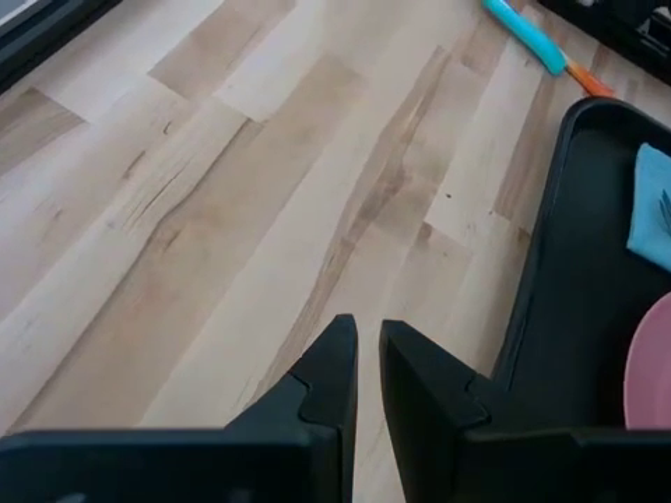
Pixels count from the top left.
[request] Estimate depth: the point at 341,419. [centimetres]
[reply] Approx. 6.0 centimetres.
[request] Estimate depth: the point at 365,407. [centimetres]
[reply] Approx. 26.4 centimetres.
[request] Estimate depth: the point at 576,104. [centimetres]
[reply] Approx. 40.7 centimetres.
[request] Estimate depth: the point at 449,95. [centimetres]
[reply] Approx. 38.6 centimetres.
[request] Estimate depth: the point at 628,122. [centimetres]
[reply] Approx. 41.7 centimetres.
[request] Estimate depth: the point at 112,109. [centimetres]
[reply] Approx. 29.1 centimetres.
